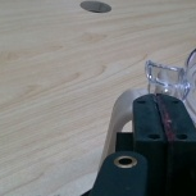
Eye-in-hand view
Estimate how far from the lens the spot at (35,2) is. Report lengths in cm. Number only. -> 42.5
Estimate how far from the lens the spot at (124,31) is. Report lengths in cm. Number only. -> 38.7
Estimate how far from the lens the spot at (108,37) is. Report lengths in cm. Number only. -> 36.4
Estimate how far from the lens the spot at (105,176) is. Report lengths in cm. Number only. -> 6.6
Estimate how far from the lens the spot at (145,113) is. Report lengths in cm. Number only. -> 9.4
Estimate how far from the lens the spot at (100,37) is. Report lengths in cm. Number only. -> 36.2
